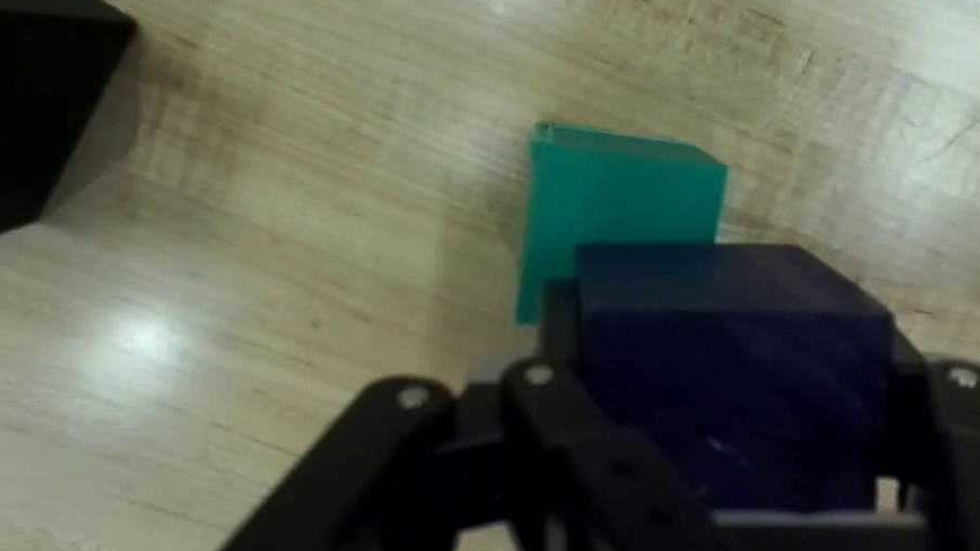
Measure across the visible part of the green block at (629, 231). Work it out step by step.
True size ≈ 4.3 cm
Opposite edges: (525, 223), (714, 238)
Size in the image = √((714 - 525)² + (238 - 223)²) = 190 px
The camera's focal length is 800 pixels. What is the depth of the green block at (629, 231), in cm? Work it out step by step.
Distance from the camera = focal length · true size / size in the image = 800 · 4.3 / 190 = 18.1 cm
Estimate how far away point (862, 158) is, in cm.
22.8
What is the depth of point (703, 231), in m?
0.180
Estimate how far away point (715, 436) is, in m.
0.131
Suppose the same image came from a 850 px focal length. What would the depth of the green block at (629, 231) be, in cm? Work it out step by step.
Distance from the camera = focal length · true size / size in the image = 850 · 4.3 / 190 = 19.2 cm
